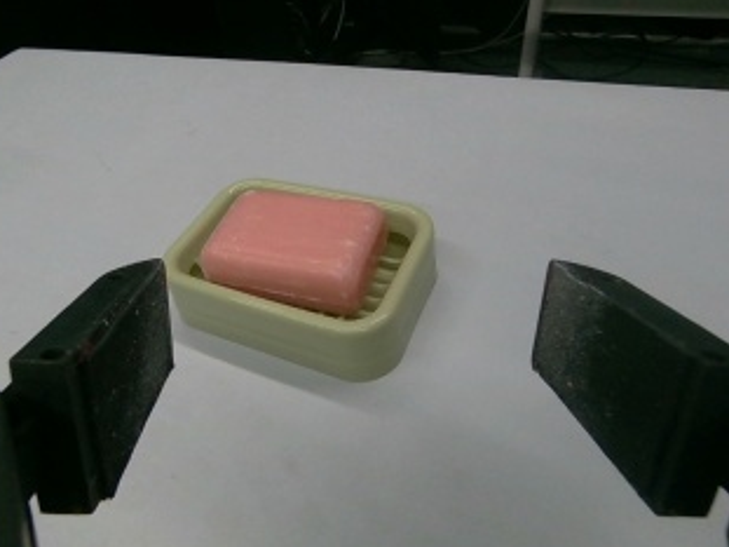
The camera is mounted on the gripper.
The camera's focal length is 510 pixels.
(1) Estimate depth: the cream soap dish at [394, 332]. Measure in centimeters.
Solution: The cream soap dish at [394, 332] sits about 21.7 centimeters away.
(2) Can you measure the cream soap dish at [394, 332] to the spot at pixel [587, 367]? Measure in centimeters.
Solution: My estimate is 12.8 centimeters.
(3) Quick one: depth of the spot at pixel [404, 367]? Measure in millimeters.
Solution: 227 millimeters, roughly.
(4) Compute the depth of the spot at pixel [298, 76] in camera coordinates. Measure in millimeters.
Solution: I'd say 431 millimeters.
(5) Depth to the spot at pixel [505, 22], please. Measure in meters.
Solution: Maybe 1.584 meters.
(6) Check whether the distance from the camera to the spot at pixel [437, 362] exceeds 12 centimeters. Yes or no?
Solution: Yes.
